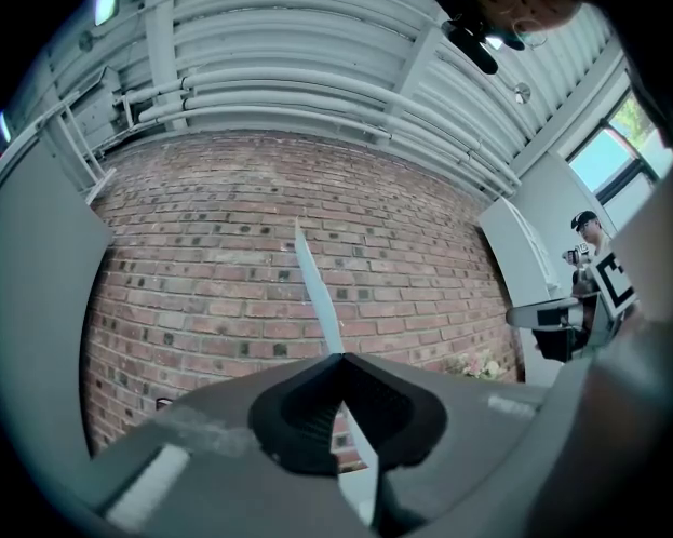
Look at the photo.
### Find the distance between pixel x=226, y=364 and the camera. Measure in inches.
Roughly 14.3 in.

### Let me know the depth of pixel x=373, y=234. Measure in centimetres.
Roughly 68.9 cm.

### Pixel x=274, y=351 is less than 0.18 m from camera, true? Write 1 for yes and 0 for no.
0

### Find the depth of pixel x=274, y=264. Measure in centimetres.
Roughly 52.6 cm.

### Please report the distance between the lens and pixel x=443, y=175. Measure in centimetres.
Roughly 130.2 cm.

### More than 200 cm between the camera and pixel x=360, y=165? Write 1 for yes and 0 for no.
0

